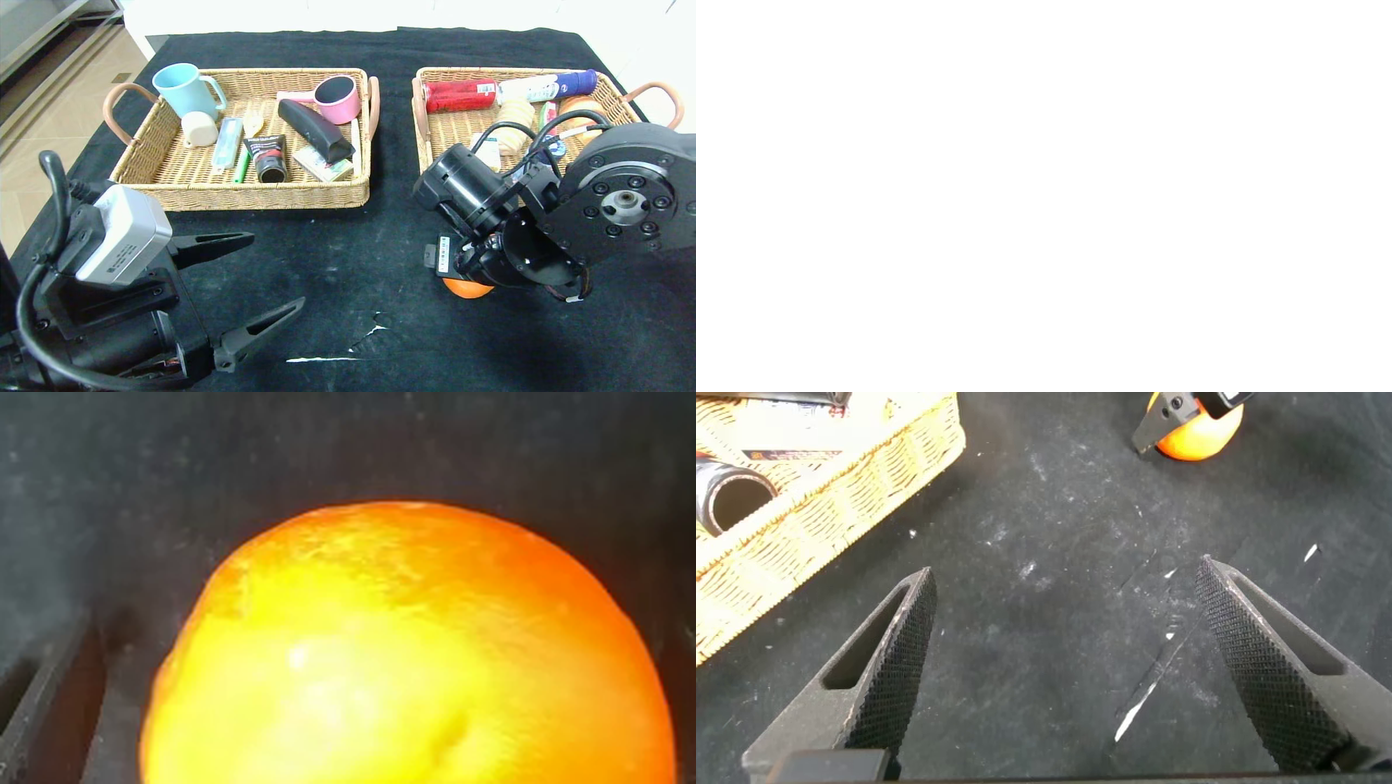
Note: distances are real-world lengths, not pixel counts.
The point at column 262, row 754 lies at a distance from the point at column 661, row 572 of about eight centimetres.
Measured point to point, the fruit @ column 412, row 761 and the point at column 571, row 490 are six centimetres apart.
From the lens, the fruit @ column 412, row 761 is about eight centimetres away.
